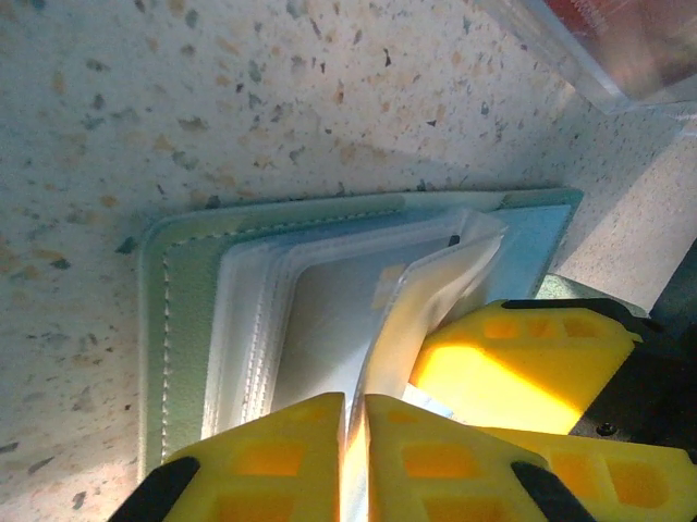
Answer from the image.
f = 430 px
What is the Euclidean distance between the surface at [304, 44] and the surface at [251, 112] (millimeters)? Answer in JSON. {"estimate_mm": 14}
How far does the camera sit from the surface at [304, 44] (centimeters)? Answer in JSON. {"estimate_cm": 6.7}
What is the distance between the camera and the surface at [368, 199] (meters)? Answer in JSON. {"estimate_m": 0.092}
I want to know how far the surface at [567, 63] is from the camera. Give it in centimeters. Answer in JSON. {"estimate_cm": 12.1}
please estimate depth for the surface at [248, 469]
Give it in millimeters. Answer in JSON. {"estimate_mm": 71}
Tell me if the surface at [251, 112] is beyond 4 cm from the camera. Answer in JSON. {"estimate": true}
